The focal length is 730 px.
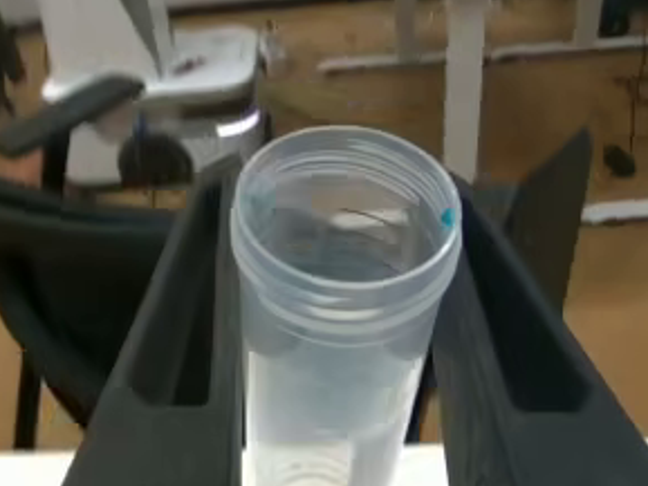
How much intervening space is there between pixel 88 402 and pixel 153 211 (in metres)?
0.346

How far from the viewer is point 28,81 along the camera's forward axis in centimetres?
260.6

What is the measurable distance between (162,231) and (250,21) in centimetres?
270.7

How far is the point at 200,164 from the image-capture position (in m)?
1.852

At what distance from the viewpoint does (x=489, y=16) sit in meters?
2.789

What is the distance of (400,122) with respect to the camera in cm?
217.5

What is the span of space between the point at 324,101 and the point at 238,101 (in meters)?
0.481

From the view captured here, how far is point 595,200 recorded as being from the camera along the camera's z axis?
70.76 inches

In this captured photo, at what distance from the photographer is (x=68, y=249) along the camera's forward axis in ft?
1.469

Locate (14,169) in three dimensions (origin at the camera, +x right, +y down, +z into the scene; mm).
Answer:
(-928, -222, 2094)

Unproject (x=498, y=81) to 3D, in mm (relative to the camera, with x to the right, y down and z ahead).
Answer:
(551, -515, 2335)

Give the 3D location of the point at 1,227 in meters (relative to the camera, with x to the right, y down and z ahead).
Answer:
(-0.216, -0.010, 0.467)

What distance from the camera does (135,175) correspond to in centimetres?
188.5

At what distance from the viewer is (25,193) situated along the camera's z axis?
47.3cm

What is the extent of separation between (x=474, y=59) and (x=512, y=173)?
52.1cm

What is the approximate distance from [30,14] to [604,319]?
2666 mm

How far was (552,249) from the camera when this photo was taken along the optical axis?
0.683 meters
